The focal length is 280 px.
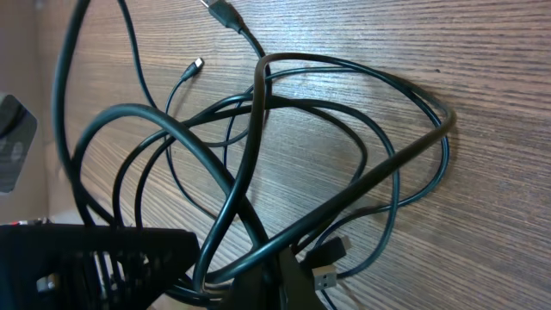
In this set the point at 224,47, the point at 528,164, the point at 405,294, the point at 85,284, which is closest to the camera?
the point at 85,284

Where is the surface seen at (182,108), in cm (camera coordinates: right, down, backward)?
(-9.7, -4.8, -29.9)

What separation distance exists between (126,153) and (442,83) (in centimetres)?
38.8

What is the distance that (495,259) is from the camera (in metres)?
0.143

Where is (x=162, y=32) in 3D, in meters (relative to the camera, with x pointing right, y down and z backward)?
(-0.123, -0.135, -0.308)

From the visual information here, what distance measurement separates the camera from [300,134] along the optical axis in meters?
0.209

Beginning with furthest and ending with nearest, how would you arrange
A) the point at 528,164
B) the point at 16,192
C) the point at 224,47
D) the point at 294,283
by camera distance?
the point at 16,192 → the point at 224,47 → the point at 528,164 → the point at 294,283

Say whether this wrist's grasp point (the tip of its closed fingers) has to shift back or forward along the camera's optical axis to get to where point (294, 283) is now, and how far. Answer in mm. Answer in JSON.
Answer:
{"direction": "back", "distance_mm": 30}

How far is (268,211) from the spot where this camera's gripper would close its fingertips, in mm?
143

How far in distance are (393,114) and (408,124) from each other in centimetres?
1.0

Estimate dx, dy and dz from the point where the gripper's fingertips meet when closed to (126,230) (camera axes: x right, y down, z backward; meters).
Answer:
(-0.065, -0.001, -0.029)

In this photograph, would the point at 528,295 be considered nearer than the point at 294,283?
No

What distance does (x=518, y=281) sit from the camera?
0.453 feet

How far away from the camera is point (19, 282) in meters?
0.100

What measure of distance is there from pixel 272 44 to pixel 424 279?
19.1cm

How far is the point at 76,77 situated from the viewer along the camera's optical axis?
0.487 metres

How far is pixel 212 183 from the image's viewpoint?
28.0 centimetres

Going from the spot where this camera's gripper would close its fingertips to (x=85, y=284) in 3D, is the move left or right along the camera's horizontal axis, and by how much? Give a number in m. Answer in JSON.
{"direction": "left", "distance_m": 0.075}

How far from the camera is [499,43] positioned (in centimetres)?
13.3

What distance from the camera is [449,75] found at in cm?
14.7

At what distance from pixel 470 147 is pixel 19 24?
2.759ft

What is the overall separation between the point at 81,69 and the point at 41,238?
1.537 feet

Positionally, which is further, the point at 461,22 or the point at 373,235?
the point at 373,235

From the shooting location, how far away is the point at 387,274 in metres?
0.179

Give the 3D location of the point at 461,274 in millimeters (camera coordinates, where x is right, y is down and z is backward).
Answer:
(104, 67, -153)

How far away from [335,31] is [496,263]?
16.1cm

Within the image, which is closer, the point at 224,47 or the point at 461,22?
the point at 461,22
